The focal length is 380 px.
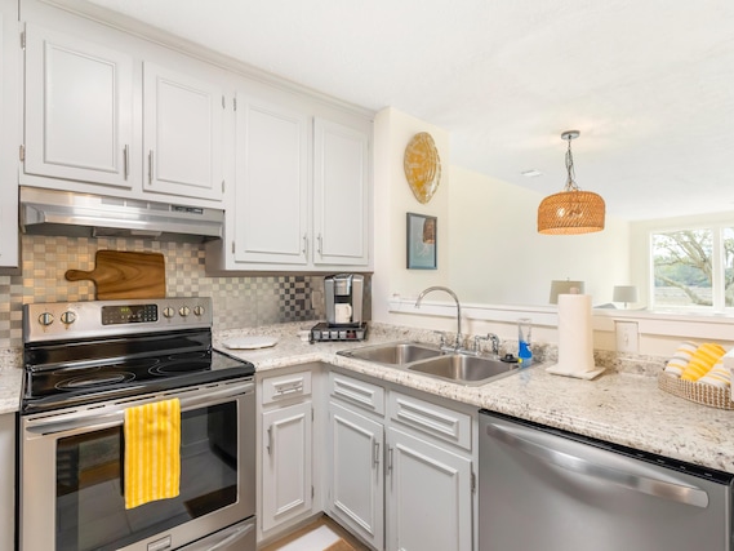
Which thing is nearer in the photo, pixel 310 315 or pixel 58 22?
pixel 58 22

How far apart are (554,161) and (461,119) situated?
4.77 feet

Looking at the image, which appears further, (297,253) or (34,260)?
(297,253)

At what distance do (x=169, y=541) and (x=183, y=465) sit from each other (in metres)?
0.26

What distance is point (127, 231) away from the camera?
1.71 m

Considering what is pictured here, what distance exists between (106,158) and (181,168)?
283mm

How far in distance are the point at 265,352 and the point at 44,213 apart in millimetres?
1015

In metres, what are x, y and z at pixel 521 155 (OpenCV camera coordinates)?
(1.37, -1.06, 3.37)

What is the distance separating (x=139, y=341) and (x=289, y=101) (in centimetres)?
146

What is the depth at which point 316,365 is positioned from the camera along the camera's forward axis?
1.92 meters

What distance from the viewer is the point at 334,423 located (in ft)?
6.12

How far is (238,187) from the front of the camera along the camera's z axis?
76.7 inches

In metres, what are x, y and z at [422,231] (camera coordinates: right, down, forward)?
(0.38, -0.30, 2.62)

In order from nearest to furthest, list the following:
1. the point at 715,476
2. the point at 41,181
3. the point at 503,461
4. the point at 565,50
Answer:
the point at 715,476
the point at 503,461
the point at 41,181
the point at 565,50

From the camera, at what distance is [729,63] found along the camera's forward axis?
6.20 ft

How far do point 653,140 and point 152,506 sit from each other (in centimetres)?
392

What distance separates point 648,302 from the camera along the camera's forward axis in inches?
289

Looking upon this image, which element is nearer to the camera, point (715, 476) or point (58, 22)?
point (715, 476)

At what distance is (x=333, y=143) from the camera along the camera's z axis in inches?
91.9

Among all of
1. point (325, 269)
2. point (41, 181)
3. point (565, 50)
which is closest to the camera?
point (41, 181)

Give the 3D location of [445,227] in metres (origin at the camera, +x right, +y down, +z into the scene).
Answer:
(0.59, -0.35, 2.83)

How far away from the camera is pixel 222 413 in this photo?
60.6 inches

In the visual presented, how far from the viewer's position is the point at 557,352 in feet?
5.38
